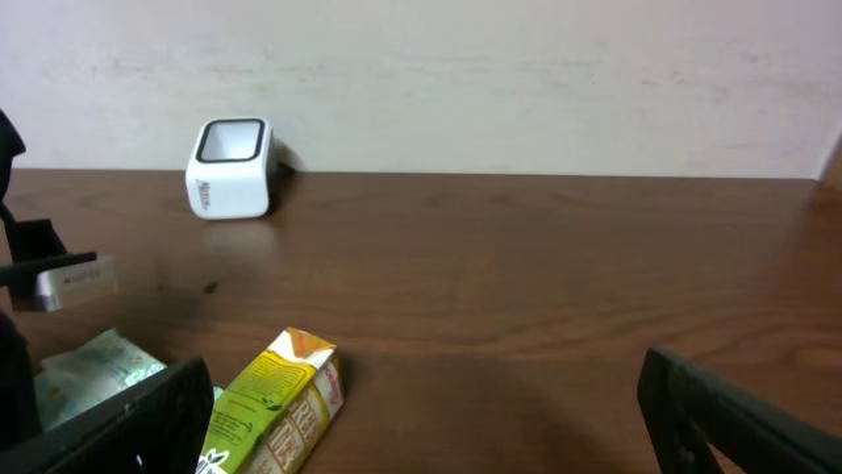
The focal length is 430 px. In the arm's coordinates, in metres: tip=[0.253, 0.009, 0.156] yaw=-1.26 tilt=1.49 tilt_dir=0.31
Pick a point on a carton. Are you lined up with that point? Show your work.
Carton: pixel (276, 407)
Going straight down, the gripper lands: below the image
Offset right in the image ≈ -0.072 m
Offset up in the image ≈ 0.077 m
Image right, in the arm's axes = (cos(yaw), sin(yaw)) = (cos(-1.26), sin(-1.26)) = (0.306, -0.952)
Image up, in the arm's axes = (-sin(yaw), cos(yaw)) = (0.952, 0.306)
Move = offset right × image right + offset up × image up = -0.072 × (0.306, -0.952) + 0.077 × (0.952, 0.306) = (0.051, 0.092) m
Target = tip + move = (0.253, 0.009) + (0.051, 0.092) = (0.304, 0.101) m
Distance to move = √(0.051² + 0.092²) = 0.105 m
Lined up (within 0.02 m)? 0.105 ≥ 0.02, so no
